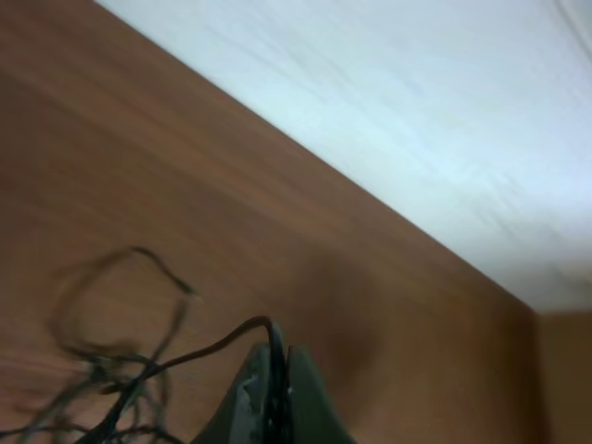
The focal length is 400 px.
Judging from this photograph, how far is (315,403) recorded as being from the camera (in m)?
0.066

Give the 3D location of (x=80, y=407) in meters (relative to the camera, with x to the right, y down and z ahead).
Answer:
(-0.196, 0.169, 0.356)

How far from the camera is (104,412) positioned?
1.203 feet

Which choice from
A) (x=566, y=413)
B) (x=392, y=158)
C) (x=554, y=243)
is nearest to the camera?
(x=392, y=158)

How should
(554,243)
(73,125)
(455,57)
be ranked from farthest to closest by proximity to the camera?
(554,243), (455,57), (73,125)

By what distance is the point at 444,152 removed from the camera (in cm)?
60.9

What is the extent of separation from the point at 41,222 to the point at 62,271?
52mm

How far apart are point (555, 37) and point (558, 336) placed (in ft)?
2.771

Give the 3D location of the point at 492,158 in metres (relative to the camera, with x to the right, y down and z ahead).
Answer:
(0.294, -0.095, 0.603)

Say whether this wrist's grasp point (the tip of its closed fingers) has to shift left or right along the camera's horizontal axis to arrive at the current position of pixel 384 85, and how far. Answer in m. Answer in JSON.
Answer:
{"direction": "right", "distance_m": 0.117}

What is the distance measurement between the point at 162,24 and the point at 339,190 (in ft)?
1.183

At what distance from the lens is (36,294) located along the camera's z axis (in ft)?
1.176

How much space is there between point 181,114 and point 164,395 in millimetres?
337

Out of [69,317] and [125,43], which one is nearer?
[69,317]

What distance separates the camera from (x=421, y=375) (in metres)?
0.684

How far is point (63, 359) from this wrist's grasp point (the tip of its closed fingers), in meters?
0.348

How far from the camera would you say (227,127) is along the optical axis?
56.0cm

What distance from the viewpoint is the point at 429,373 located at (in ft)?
2.299

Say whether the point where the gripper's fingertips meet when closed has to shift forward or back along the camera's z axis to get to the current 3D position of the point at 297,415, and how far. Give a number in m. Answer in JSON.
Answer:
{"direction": "back", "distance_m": 0.033}

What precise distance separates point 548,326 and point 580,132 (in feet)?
2.263

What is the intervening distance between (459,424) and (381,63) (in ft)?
2.056

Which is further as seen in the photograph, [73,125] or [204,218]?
[204,218]

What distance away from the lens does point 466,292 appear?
0.860m

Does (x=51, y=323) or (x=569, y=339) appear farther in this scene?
(x=569, y=339)

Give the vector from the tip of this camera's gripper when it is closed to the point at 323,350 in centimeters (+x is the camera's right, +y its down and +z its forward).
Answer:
(4.1, 14.6, 46.4)

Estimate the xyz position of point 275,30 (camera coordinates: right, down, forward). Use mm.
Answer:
(-25, -230, 478)

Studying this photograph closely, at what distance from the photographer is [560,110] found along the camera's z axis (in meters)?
0.511
